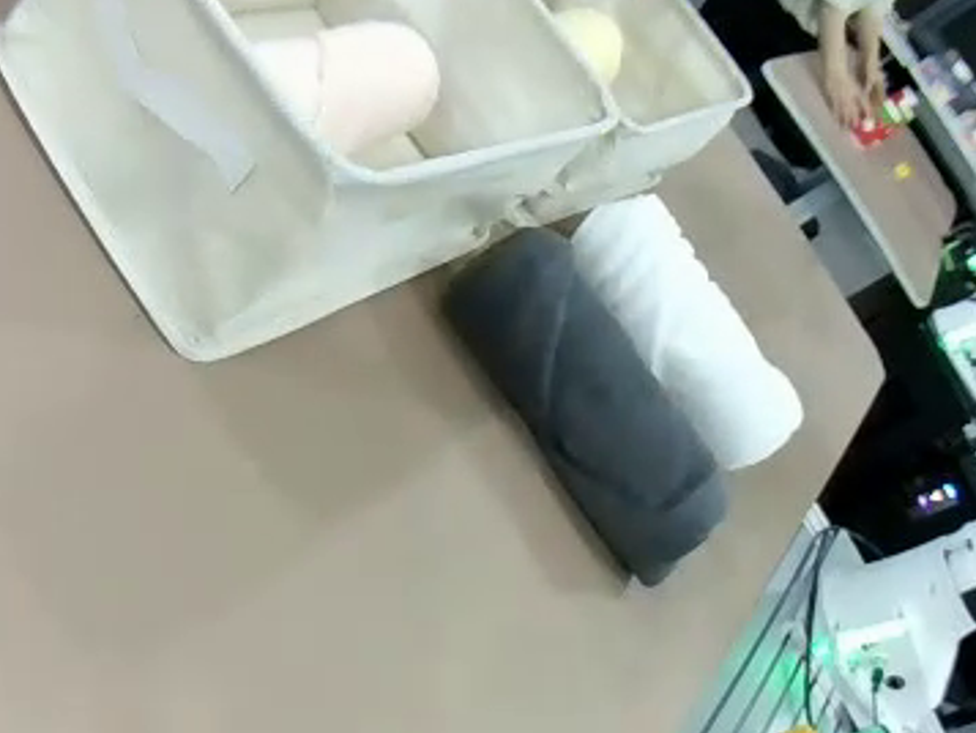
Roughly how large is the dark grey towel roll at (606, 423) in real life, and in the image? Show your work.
Real span ≈ 20.7 cm
Endpoints: (488, 251), (693, 548)
Span in pixels = √((693 - 488)² + (548 - 251)²) = 361 px
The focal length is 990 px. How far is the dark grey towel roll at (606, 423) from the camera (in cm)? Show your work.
Depth = focal length · real span / span in pixels = 990 · 20.7 / 361 = 56.8 cm
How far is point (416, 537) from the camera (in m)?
0.497
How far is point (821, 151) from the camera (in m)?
1.819
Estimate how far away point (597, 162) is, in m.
0.635
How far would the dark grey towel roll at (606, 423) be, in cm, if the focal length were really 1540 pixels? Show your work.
Depth = focal length · real span / span in pixels = 1540 · 20.7 / 361 = 88.3 cm
